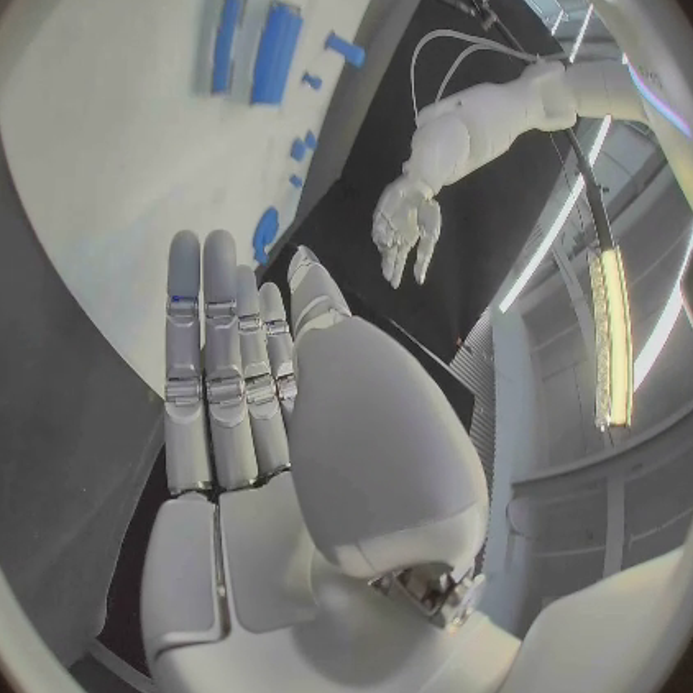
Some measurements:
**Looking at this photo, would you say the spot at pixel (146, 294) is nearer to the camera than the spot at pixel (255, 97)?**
No.

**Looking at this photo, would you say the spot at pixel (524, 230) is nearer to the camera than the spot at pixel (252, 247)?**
No.

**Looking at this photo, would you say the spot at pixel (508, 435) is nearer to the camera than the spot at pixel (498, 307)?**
Yes.

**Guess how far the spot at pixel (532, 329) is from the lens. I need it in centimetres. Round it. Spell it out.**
Two hundred forty-three centimetres.

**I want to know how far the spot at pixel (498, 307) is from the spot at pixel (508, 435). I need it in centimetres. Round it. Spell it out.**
One hundred five centimetres.

